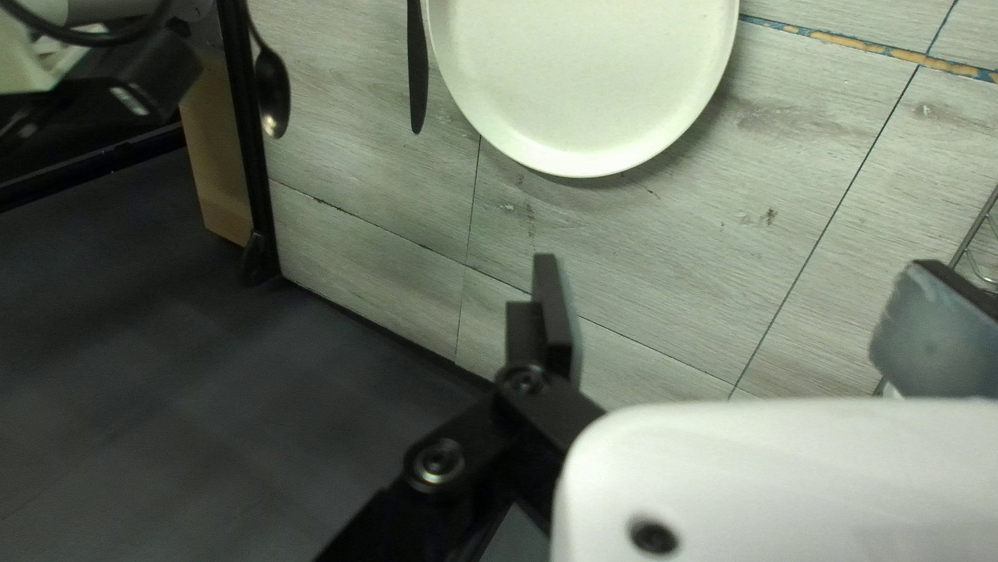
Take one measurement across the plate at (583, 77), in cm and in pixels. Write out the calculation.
Actual size ~ 23.0 cm
Opposite edges: (448, 88), (715, 88)
Size in pixels = 715 - 448 = 267 px
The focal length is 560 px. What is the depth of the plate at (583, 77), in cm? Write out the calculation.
Distance = focal length * actual size / size in pixels = 560 * 23.0 / 267 = 48.2 cm
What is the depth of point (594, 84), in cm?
46.3
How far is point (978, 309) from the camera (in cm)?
12.1
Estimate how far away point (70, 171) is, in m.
0.90
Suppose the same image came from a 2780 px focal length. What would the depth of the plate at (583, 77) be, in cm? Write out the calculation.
Distance = focal length * actual size / size in pixels = 2780 * 23.0 / 267 = 239.5 cm
